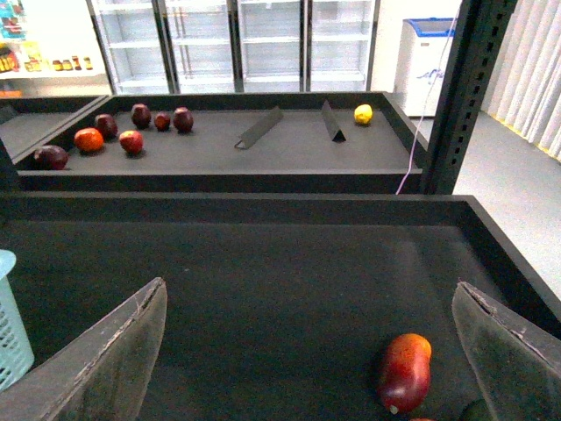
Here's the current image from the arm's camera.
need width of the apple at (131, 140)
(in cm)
7.4
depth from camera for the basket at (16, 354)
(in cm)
47.4
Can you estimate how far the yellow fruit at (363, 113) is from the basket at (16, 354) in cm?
122.9
